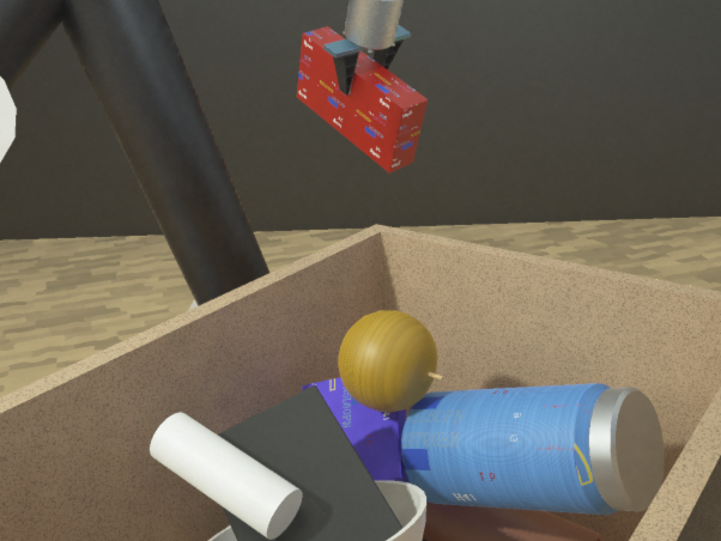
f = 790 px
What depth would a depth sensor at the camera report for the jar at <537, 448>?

16.2 inches.

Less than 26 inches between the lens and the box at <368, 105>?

no

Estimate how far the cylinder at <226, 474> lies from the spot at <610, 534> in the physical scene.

approx 12.6 inches

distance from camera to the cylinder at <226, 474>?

15.2 inches from the camera.

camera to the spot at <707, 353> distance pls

Approximately 19.0 inches.

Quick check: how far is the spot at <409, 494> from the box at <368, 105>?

Around 21.8 inches, point to point.

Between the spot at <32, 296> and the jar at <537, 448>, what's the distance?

That's roughly 100.2 inches.

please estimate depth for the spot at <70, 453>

Maybe 16.1 inches.

